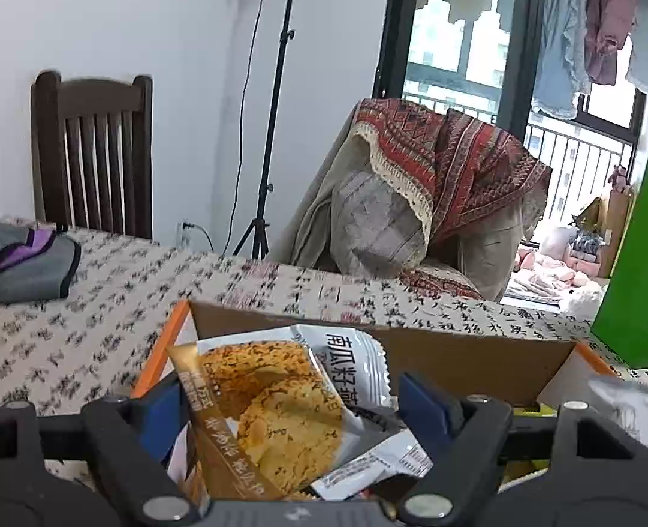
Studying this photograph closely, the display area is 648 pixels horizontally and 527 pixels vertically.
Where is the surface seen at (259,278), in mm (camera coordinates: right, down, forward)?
(-77, 17, 532)

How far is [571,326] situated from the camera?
54.8 cm

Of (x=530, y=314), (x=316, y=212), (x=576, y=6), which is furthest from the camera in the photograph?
(x=576, y=6)

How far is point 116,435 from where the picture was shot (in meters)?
0.08

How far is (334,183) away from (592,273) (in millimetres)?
3044

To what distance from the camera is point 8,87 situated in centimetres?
52.6

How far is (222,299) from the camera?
0.46 metres

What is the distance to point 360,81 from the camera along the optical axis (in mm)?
1687

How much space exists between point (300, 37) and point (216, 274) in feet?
4.20

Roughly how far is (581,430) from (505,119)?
198.7 cm

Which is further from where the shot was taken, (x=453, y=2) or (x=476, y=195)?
(x=453, y=2)

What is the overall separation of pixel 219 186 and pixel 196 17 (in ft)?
2.31

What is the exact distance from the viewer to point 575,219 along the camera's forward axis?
3.37 m

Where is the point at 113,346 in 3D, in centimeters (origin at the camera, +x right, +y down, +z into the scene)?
(-17.7, 7.0, 34.4)

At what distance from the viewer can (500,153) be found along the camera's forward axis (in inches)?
39.24

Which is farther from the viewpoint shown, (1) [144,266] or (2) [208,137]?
(2) [208,137]

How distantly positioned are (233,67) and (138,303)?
1.43 m

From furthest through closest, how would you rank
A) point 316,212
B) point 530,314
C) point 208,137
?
point 208,137 → point 316,212 → point 530,314

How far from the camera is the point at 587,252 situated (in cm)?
324.4

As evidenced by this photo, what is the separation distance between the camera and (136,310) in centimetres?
40.7

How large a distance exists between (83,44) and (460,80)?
2.37 meters

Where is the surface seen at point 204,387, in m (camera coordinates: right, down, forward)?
(-0.035, 0.037, 0.127)
